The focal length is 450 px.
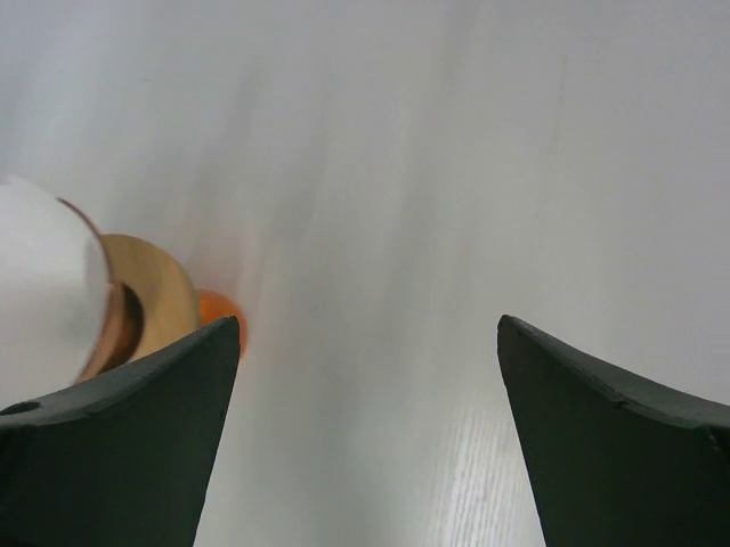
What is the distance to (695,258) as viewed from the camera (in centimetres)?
38.6

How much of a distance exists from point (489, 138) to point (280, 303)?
9.99 inches

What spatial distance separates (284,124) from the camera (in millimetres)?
450

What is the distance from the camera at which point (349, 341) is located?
39.2 cm

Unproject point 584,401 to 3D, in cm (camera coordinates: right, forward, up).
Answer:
(4.3, 8.9, -2.5)

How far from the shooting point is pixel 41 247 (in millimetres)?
200

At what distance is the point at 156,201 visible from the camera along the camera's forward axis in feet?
1.446

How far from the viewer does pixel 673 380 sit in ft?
1.191

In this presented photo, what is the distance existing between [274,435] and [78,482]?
1.077 ft

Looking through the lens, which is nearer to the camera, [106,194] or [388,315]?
[388,315]

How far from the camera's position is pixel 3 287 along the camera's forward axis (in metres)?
0.198

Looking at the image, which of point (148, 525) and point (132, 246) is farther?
point (132, 246)

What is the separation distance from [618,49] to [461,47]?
157mm

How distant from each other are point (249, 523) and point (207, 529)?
3.6cm

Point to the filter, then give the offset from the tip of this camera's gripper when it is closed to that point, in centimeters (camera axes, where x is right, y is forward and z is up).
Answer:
(40, 275), offset (-14.8, 4.9, 1.7)

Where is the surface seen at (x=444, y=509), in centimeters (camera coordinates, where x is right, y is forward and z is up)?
(5.9, 35.2, -18.6)

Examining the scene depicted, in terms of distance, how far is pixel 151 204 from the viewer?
441 mm
